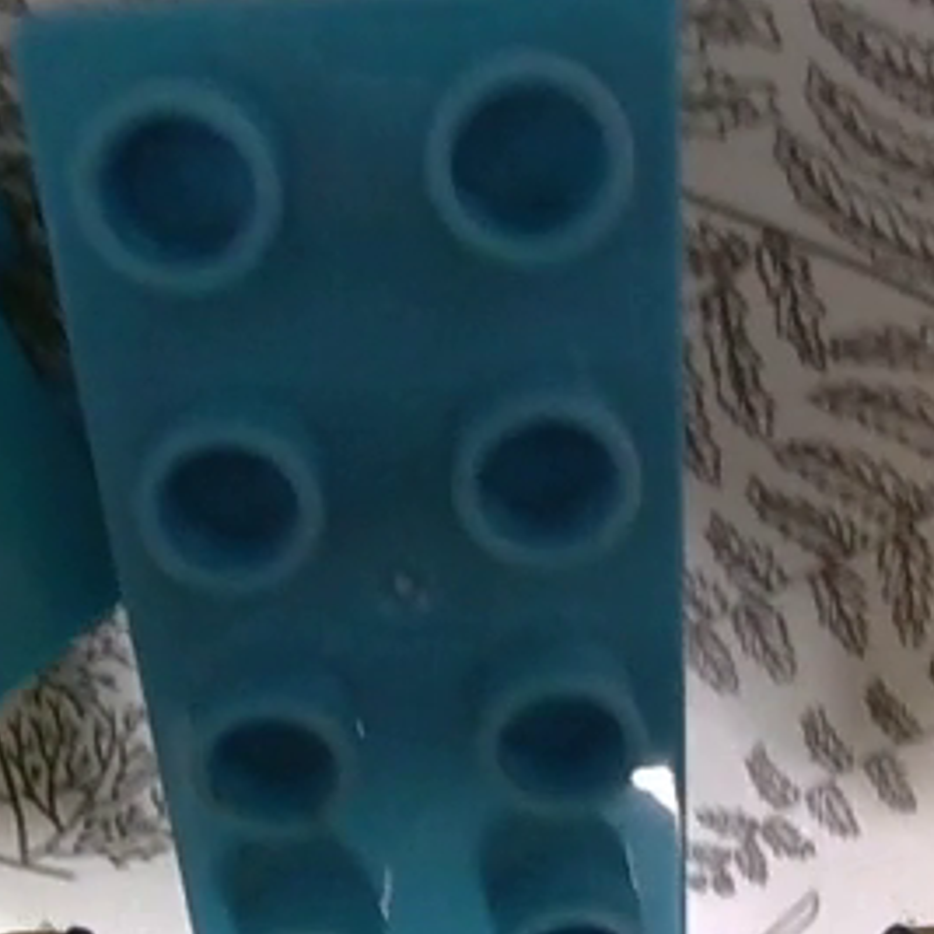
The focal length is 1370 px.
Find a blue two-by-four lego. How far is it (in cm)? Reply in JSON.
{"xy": [362, 222], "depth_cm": 6.6}
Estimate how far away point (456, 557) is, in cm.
7.4
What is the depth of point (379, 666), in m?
0.077
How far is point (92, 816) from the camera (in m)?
0.106
